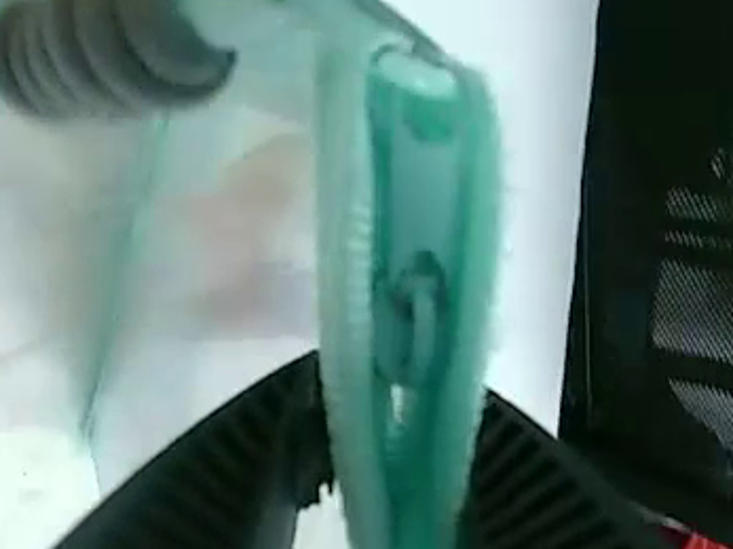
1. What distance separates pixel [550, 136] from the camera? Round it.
16 in.
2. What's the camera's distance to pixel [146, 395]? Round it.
11 in.
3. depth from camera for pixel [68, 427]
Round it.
10 in.
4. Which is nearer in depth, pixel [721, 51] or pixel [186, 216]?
Pixel [186, 216].
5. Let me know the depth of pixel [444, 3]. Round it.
14 in.
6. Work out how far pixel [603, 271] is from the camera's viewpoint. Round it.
26 in.
